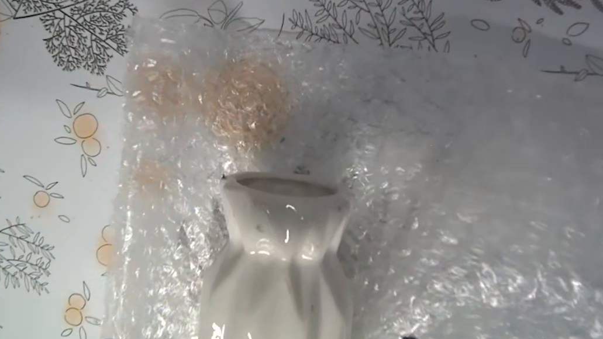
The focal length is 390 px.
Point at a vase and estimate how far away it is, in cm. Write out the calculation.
Pixel: (272, 257)
Endpoints: (198, 326), (349, 338)
Size in the image = √((349 − 198)² + (338 − 326)²) = 151 px
True size ≈ 5.5 cm
Distance = focal length × true size / size in the image = 390 × 5.5 / 151 = 14.2 cm
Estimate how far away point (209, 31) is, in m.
0.183
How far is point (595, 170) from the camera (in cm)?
17.0
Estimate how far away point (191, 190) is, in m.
0.189
